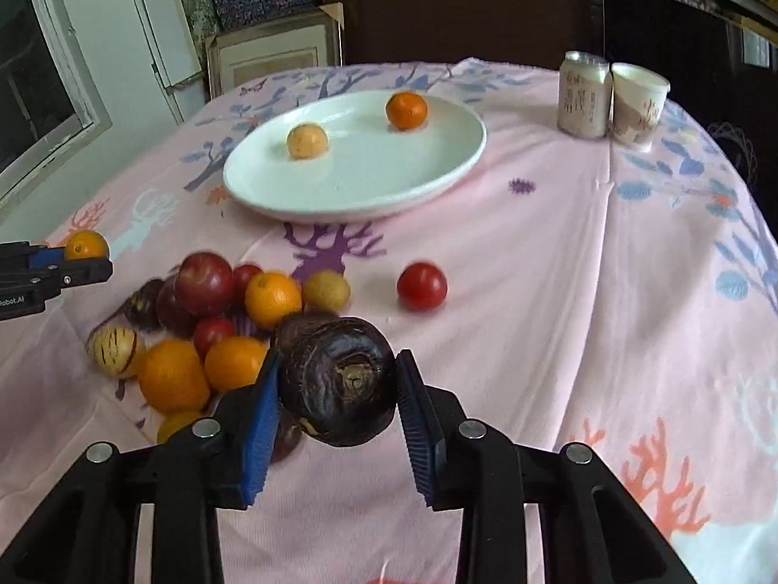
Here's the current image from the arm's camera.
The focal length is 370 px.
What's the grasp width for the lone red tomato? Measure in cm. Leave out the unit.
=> 3.1
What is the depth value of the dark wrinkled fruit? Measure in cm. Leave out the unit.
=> 10.4
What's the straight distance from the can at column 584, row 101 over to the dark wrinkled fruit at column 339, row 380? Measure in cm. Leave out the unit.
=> 38.6
